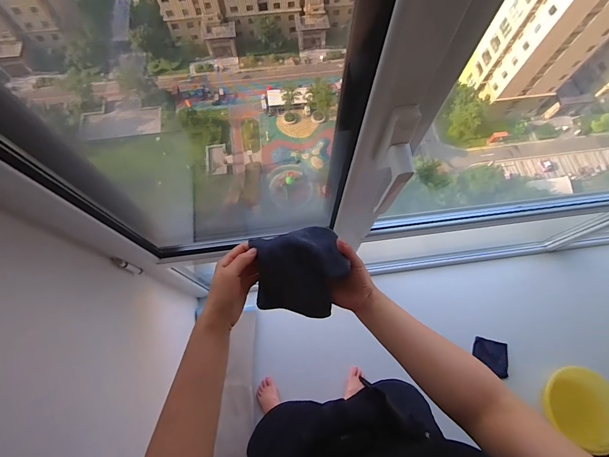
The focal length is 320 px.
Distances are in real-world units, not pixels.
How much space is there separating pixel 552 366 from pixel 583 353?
0.169 metres

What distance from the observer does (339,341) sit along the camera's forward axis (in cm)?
138.2

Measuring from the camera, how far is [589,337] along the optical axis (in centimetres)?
171.8

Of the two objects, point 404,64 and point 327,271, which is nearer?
point 404,64

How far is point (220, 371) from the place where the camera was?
0.413m

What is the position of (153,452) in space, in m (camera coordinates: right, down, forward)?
(-0.166, 0.245, 0.351)

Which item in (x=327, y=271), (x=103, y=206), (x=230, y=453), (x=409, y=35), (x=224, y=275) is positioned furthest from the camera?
(x=230, y=453)

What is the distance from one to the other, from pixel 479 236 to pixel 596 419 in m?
0.827

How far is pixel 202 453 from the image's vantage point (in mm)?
370

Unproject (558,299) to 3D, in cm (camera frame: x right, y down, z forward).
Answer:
(137.8, 38.7, 174.1)

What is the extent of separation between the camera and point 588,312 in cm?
170.7

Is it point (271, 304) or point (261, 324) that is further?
point (261, 324)

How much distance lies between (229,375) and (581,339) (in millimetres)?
1858

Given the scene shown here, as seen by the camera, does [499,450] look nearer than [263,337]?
Yes

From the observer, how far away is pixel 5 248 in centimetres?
48.5

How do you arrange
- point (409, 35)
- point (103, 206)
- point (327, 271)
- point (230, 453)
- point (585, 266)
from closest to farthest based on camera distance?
point (409, 35)
point (327, 271)
point (103, 206)
point (230, 453)
point (585, 266)

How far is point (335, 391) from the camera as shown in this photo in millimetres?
1364

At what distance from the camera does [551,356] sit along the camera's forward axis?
180.6cm

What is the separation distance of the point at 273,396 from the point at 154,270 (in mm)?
700

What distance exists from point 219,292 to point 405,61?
0.348m

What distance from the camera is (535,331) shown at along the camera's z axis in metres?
1.812

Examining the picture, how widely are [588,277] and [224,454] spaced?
190.9 centimetres

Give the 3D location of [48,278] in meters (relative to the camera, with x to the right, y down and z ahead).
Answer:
(-0.460, 0.090, 0.577)
